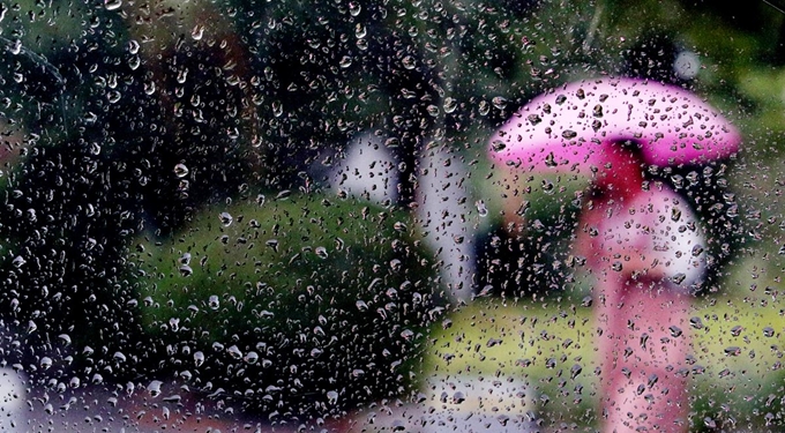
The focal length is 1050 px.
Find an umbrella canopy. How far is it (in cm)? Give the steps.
Location: (613, 122)
Edge pixels: (491, 139), (729, 122)
Size in pixels = √((729 − 491)² + (139 − 122)²) = 239 px
Actual size ≈ 95.0 cm
Depth = focal length × actual size / size in pixels = 1050 × 95.0 / 239 = 417.4 cm
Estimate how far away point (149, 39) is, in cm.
391.6
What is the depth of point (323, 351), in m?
4.09
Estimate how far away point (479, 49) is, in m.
4.11
